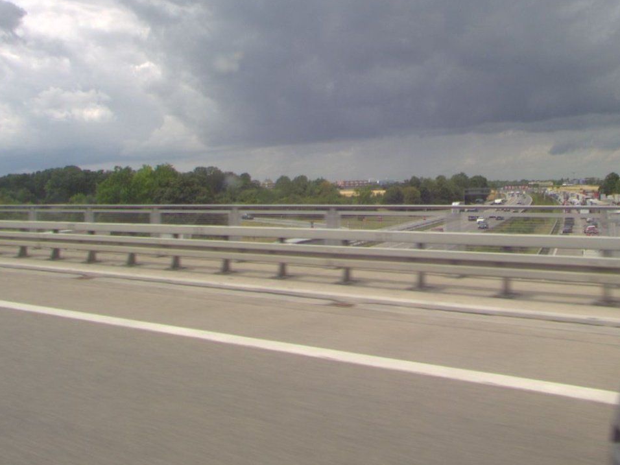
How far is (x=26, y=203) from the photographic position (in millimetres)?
17727

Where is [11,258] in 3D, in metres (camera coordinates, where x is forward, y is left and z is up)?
(15.24, 6.63, -0.53)

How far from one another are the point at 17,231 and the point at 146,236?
15.0 feet

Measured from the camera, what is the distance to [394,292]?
927cm

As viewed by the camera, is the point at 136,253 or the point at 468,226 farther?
the point at 136,253

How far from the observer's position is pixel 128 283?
11.4 meters

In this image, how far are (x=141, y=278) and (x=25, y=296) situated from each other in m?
2.17

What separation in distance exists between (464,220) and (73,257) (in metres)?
9.14

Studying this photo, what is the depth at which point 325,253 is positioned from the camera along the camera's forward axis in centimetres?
1005

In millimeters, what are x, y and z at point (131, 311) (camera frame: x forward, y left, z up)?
(8671, 2285, -977)

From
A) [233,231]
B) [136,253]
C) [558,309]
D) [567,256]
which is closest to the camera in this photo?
[558,309]

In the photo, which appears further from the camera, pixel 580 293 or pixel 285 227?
pixel 285 227

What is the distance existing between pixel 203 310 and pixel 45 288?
3721mm

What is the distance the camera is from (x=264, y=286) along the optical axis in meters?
10.2

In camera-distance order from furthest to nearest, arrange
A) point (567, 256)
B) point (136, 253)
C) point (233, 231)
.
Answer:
point (136, 253), point (233, 231), point (567, 256)

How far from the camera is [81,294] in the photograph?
404 inches

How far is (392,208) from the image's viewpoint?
35.1 feet

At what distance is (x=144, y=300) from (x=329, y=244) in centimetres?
278

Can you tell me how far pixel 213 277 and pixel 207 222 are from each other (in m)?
2.35

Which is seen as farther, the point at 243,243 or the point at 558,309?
the point at 243,243

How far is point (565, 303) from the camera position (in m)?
7.90

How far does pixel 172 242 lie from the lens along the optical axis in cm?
1222

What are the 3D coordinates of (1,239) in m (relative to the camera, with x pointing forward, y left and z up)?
(15.92, 7.18, -0.13)
